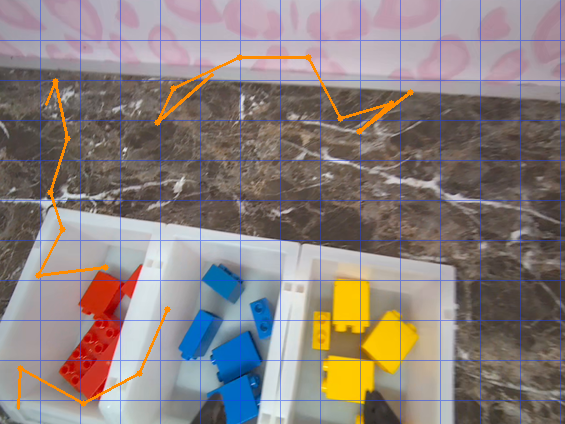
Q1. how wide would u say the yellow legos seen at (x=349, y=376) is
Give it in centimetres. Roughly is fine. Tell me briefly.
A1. Just about 4 cm.

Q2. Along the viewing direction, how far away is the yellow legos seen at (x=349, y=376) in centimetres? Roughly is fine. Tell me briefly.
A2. The depth is 25 cm.

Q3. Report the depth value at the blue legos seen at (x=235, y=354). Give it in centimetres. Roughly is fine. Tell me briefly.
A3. About 28 cm.

